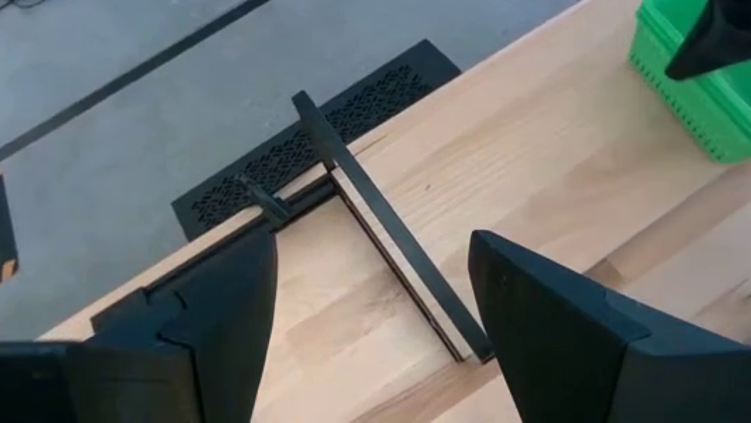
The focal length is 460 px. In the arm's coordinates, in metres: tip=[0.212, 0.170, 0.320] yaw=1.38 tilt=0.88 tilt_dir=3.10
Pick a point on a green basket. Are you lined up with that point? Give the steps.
Green basket: pixel (700, 107)
Where the gripper would land if lowered straight down: (410, 382)
Offset right in the picture ≈ 0.253 m
Offset up in the picture ≈ 0.192 m
Picture right, in the arm's axes = (cos(yaw), sin(yaw)) = (cos(1.38), sin(1.38)) = (0.190, 0.982)
Picture up, in the arm's axes = (-sin(yaw), cos(yaw)) = (-0.982, 0.190)
Move = offset right * picture right + offset up * picture up = 0.253 * (0.190, 0.982) + 0.192 * (-0.982, 0.190) = (-0.140, 0.285) m
New position = tip + move = (0.212, 0.170) + (-0.140, 0.285) = (0.072, 0.455) m
Length of the move = sqrt((-0.140)^2 + 0.285^2) = 0.318 m
Lined up (within 0.02 m)? 0.318 >= 0.02, so no
